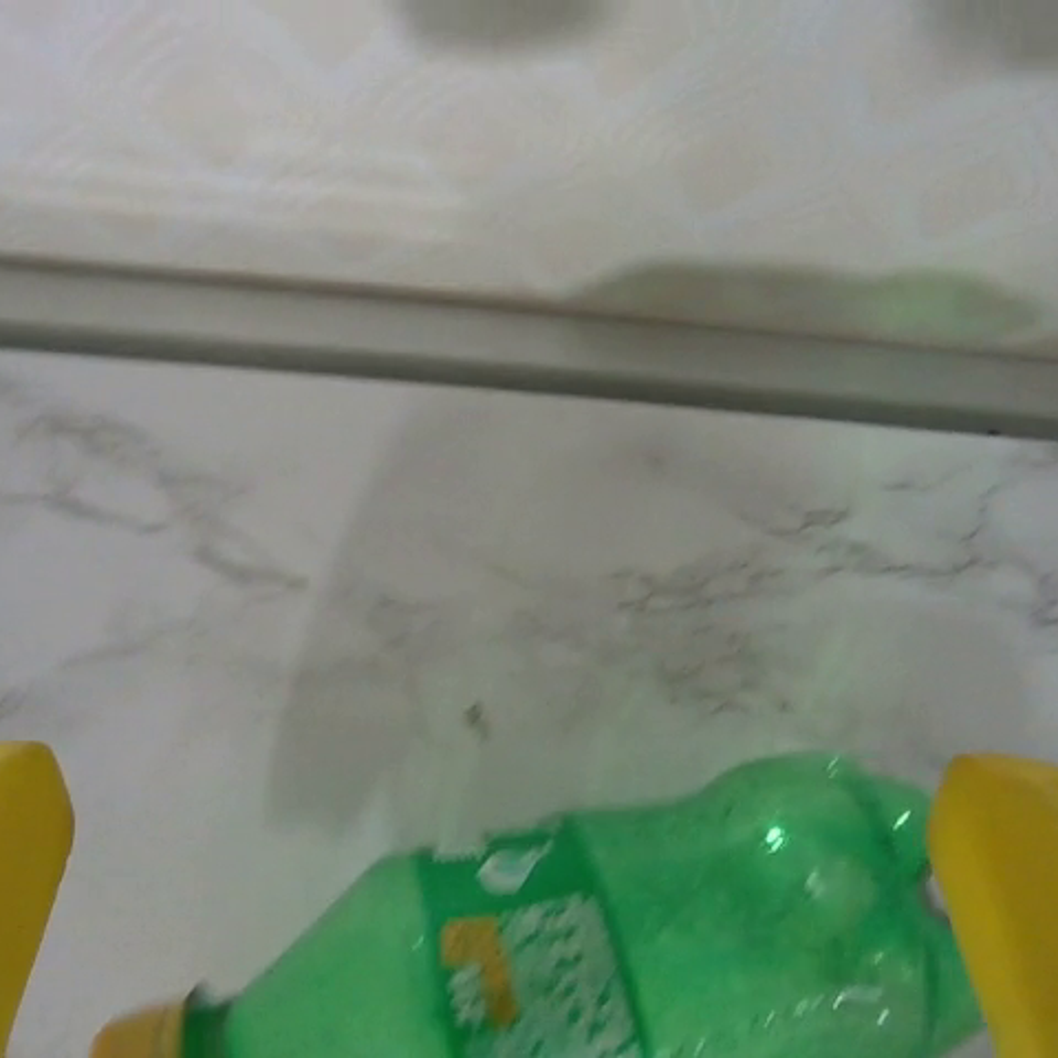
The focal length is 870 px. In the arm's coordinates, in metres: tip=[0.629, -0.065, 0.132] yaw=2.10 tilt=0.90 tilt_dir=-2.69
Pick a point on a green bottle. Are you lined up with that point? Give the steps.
Green bottle: pixel (715, 913)
Going straight down, the gripper lands at: (449, 833)
Gap right in the image ≈ 0.043 m
Gap up in the image ≈ -0.015 m
Image right, in the arm's axes = (cos(yaw), sin(yaw)) = (cos(2.10), sin(2.10)) = (-0.505, 0.863)
Image up, in the arm's axes = (-sin(yaw), cos(yaw)) = (-0.863, -0.505)
Move = gap right × image right + gap up × image up = 0.043 × (-0.505, 0.863) + (-0.015) × (-0.863, -0.505) = (-0.009, 0.045) m
Target = tip + move = (0.629, -0.065) + (-0.009, 0.045) = (0.620, -0.020) m
Distance to move = √((-0.009)² + 0.045²) = 0.046 m
Lined up (within 0.02 m)? 0.046 ≥ 0.02, so no
